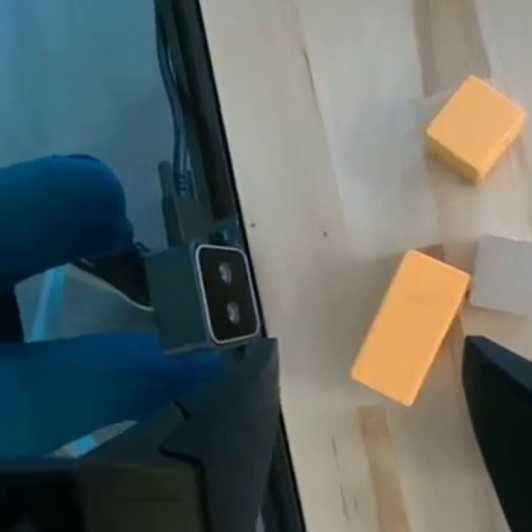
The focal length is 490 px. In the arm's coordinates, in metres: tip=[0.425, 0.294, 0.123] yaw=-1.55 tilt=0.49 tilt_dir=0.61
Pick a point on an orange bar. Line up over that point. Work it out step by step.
Orange bar: pixel (408, 327)
Where the gripper would land: (423, 329)
Offset right in the image ~ -0.006 m
Offset up in the image ~ 0.001 m
Image right, in the arm's axes = (cos(yaw), sin(yaw)) = (cos(-1.55), sin(-1.55)) = (0.021, -1.000)
Image up, in the arm's axes = (-sin(yaw), cos(yaw)) = (1.000, 0.021)
Move = offset right * image right + offset up * image up = -0.006 * (0.021, -1.000) + 0.001 * (1.000, 0.021) = (0.001, 0.006) m
Target = tip + move = (0.425, 0.294) + (0.001, 0.006) = (0.426, 0.300) m
Distance to move = sqrt(0.001**2 + 0.006**2) = 0.006 m
Lined up before moving (within 0.02 m)? 0.006 < 0.02, so yes
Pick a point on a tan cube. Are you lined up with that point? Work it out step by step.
Tan cube: pixel (513, 275)
Where the gripper would land: (423, 329)
Offset right in the image ~ 0.034 m
Offset up in the image ~ 0.021 m
Image right, in the arm's axes = (cos(yaw), sin(yaw)) = (cos(-1.55), sin(-1.55)) = (0.021, -1.000)
Image up, in the arm's axes = (-sin(yaw), cos(yaw)) = (1.000, 0.021)
Move = offset right * image right + offset up * image up = 0.034 * (0.021, -1.000) + 0.021 * (1.000, 0.021) = (0.022, -0.034) m
Target = tip + move = (0.425, 0.294) + (0.022, -0.034) = (0.447, 0.260) m
Distance to move = sqrt(0.022**2 + (-0.034)**2) = 0.040 m
Lined up (within 0.02 m)? 0.040 >= 0.02, so no
